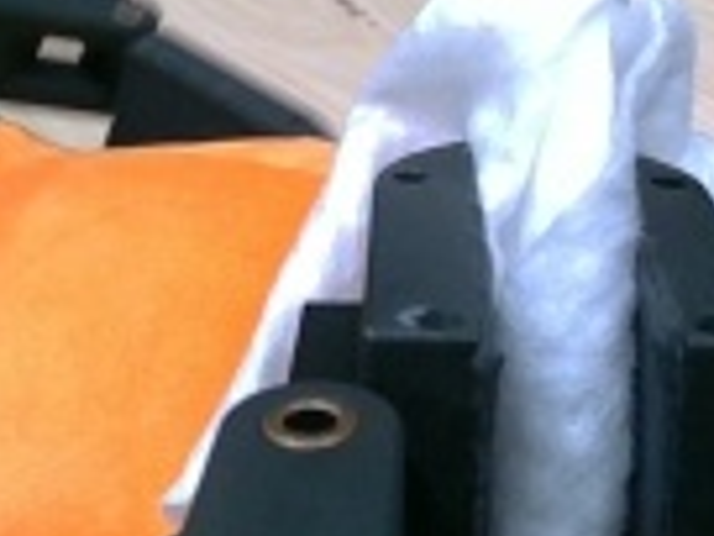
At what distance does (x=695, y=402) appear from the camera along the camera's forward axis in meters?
0.07

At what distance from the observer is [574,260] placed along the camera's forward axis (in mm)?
88

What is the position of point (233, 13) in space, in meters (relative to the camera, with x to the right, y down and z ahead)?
(-0.045, -0.094, 0.417)

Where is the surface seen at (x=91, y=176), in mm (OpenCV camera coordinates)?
(-32, -11, 140)

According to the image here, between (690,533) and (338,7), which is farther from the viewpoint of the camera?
(338,7)

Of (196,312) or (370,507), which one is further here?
(196,312)

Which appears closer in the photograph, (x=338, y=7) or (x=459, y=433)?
(x=459, y=433)

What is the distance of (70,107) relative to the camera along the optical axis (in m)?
0.19

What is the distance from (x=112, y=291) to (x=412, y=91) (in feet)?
0.13

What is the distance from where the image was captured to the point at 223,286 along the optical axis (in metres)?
0.12

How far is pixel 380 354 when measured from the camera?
0.07 meters

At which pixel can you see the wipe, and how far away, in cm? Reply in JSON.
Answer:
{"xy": [564, 91], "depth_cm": 9.3}

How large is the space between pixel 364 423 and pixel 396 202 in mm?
26

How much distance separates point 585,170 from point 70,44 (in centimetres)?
12.0

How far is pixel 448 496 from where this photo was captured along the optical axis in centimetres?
7.6

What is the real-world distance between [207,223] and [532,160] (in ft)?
0.17

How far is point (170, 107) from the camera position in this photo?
0.594 ft

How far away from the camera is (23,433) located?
11.0cm
